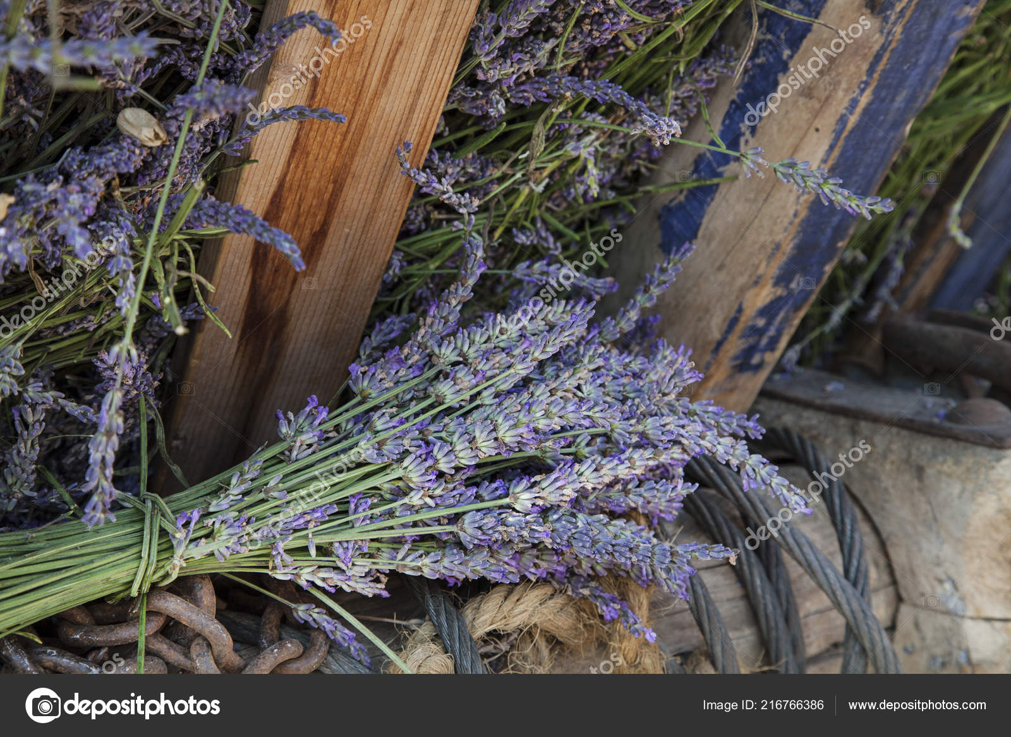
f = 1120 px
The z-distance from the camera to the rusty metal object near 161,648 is 65.0 cm.
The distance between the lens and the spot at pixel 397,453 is 65.0 cm.
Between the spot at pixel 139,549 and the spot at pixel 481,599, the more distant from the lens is the spot at pixel 481,599.
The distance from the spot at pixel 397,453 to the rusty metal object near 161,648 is 17.8 cm.
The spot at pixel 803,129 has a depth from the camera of 78.9 cm.
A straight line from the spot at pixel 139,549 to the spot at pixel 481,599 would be 22.4 cm long.
